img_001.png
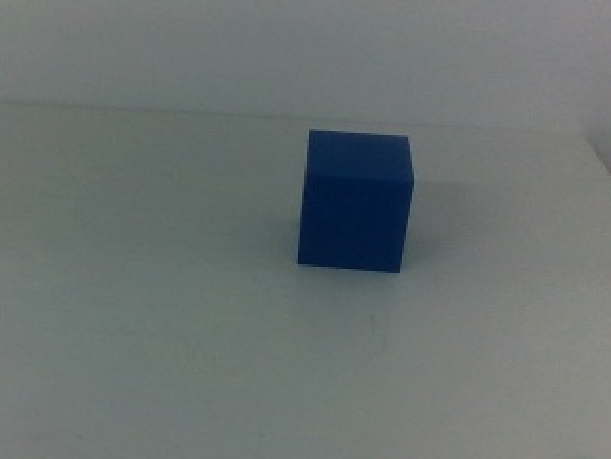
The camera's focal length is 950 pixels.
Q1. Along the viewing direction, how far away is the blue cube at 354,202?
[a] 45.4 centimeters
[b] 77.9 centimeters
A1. a

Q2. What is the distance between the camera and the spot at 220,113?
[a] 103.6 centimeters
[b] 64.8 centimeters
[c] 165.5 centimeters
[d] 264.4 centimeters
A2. b

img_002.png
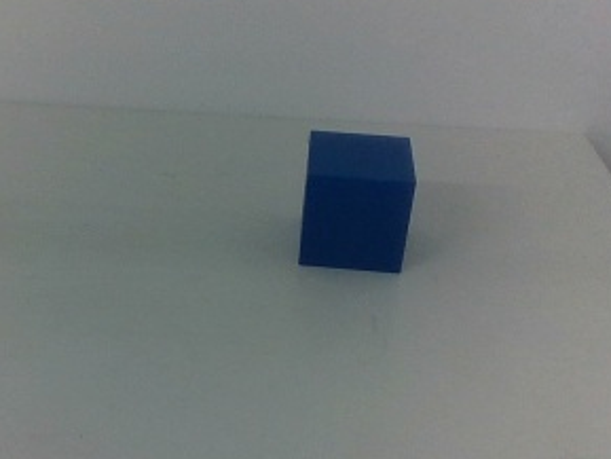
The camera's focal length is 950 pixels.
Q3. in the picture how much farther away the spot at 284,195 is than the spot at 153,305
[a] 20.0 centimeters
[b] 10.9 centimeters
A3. b

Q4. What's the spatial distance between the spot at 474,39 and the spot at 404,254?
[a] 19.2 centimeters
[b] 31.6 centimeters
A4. a

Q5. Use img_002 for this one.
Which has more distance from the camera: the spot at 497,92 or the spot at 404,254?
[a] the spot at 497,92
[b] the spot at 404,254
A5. a

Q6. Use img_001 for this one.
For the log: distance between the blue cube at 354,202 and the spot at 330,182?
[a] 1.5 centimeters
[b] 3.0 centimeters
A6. a

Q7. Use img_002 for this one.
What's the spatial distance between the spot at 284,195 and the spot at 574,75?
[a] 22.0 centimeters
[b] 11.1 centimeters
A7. a

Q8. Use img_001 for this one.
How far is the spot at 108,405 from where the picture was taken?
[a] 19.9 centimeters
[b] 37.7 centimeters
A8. b

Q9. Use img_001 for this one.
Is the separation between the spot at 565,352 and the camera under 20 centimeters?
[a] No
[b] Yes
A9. a

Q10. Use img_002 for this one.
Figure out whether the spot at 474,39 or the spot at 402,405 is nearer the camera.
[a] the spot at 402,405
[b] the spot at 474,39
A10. a

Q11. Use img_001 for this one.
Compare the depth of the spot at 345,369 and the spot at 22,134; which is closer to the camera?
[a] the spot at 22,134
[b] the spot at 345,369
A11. b

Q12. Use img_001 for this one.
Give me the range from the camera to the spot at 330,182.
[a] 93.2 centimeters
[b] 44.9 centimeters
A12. b

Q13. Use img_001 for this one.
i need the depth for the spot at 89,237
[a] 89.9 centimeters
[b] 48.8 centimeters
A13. b

